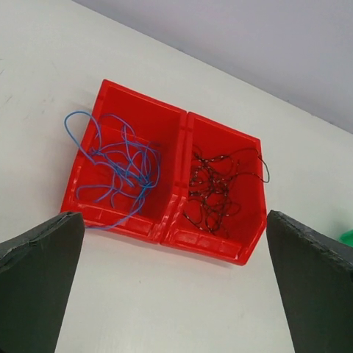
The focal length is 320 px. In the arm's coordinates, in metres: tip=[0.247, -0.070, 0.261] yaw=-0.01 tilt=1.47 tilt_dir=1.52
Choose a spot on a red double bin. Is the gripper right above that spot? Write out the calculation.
Red double bin: pixel (221, 254)
Going straight down, the gripper lands at: (87, 315)
Error right in the picture ≈ 0.151 m
Error up in the picture ≈ 0.079 m
Picture right, in the arm's axes = (cos(yaw), sin(yaw)) = (cos(-0.01), sin(-0.01)) = (1.000, -0.010)
Picture up, in the arm's axes = (-sin(yaw), cos(yaw)) = (0.010, 1.000)
Move = error right · picture right + error up · picture up = 0.151 · (1.000, -0.010) + 0.079 · (0.010, 1.000) = (0.152, 0.077) m
Target = tip + move = (0.247, -0.070) + (0.152, 0.077) = (0.399, 0.007) m
Length of the move = √(0.152² + 0.077²) = 0.170 m
Lined up (within 0.02 m)? 0.170 ≥ 0.02, so no
